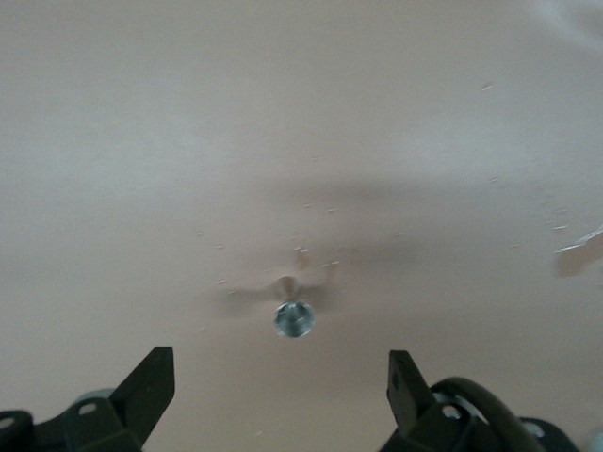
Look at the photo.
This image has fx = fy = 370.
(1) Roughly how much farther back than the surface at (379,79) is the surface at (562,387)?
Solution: 0.119 metres
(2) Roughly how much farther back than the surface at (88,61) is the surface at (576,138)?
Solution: 0.096 metres
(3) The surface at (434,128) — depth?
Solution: 0.551 metres
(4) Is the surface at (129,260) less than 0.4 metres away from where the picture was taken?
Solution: no
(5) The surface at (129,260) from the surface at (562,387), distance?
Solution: 0.766 metres
